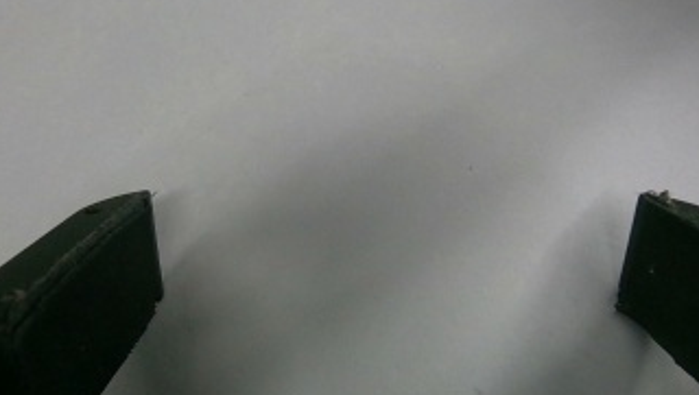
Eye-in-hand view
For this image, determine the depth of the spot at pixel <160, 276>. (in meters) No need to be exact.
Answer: 0.10 meters
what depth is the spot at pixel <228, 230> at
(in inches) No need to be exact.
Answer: 4 inches
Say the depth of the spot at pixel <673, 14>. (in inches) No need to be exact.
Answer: 5 inches
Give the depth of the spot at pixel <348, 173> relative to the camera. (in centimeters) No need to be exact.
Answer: 11 centimeters
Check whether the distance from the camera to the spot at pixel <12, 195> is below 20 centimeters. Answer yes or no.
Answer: Yes
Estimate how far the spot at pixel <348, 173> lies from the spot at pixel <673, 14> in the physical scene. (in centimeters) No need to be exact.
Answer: 10 centimeters
